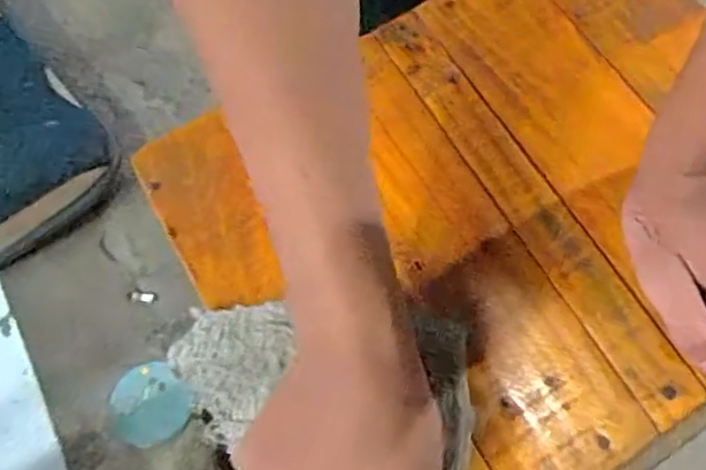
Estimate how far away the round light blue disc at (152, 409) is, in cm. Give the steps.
Opposite edges: (151, 361), (151, 447)
Actual size ≈ 9.1 cm
Size in pixels = 447 - 361 = 86 px
Focal length ≈ 700 px
Depth = focal length * actual size / size in pixels = 700 * 9.1 / 86 = 74.1 cm
